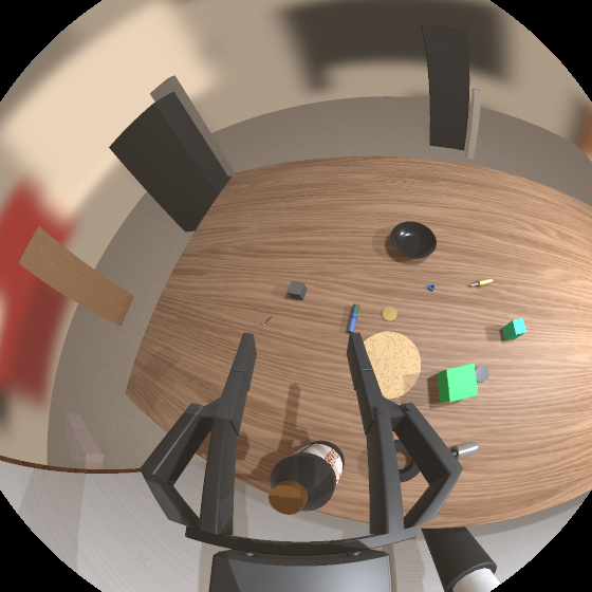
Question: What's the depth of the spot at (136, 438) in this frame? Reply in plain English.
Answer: Roughly 107.8 centimeters.

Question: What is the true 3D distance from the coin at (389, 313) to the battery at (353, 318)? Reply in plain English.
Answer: Roughly 5.6 centimeters in a straight line.

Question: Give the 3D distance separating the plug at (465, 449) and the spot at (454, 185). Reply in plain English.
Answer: About 52.4 centimeters, straight-line.

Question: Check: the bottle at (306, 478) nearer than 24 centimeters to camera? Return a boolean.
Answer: True

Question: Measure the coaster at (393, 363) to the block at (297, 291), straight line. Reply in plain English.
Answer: Straight line: 18.2 centimeters.

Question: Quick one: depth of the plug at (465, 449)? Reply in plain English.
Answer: 16.9 centimeters.

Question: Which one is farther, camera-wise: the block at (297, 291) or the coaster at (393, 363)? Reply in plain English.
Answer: The block, by depth.

